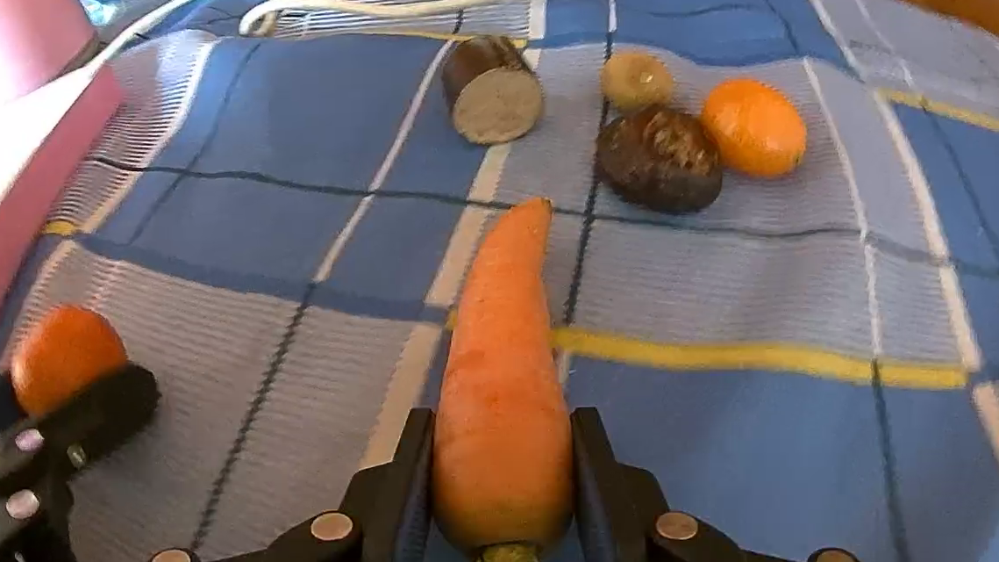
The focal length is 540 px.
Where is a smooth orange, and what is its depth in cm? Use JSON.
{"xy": [755, 128], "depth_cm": 16.0}
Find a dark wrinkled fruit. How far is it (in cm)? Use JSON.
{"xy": [658, 171], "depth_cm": 15.6}
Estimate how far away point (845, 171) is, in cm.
16.7
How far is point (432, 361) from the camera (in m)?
0.141
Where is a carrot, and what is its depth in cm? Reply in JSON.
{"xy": [503, 369], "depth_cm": 11.0}
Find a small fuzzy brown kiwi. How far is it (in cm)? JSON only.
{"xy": [636, 78], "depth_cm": 18.8}
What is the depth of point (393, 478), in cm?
9.1
